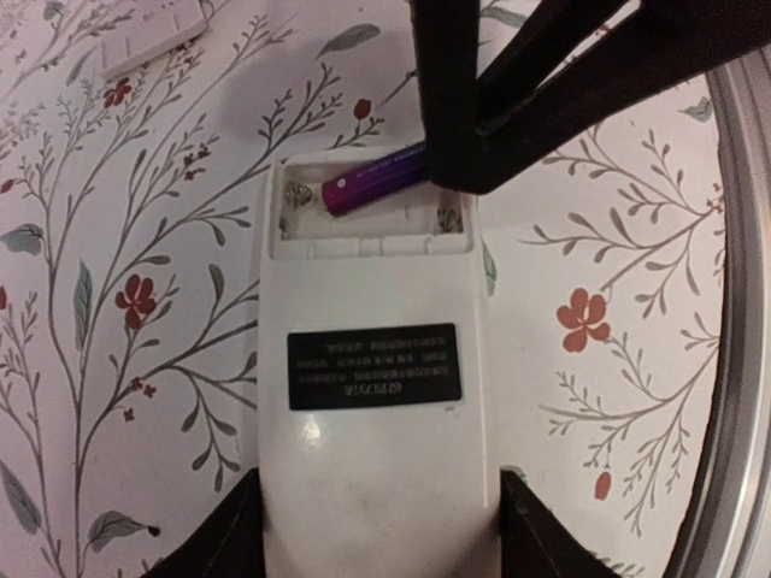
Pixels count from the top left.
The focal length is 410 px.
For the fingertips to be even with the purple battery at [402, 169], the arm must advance 1.5 inches.
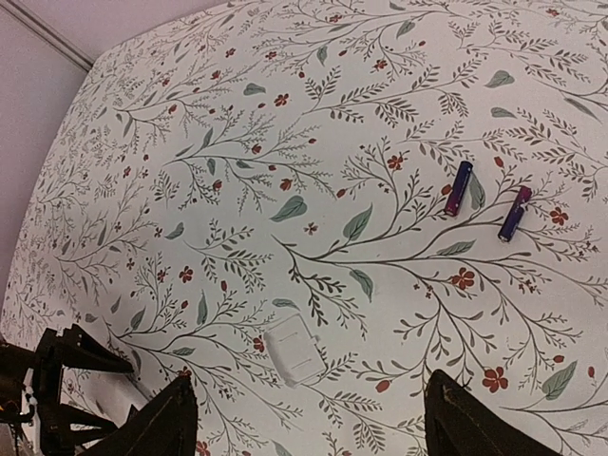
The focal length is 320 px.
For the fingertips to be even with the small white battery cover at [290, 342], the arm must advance 4.5 inches.
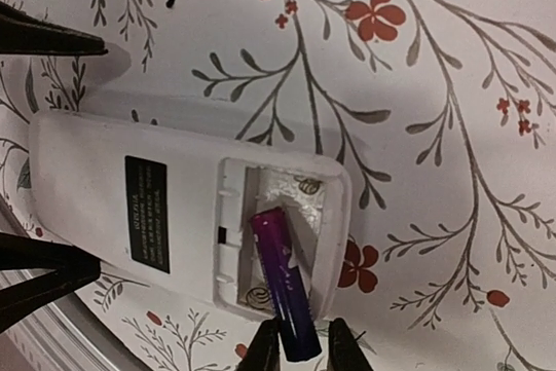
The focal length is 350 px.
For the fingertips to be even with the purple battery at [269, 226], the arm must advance 0.6 inches.
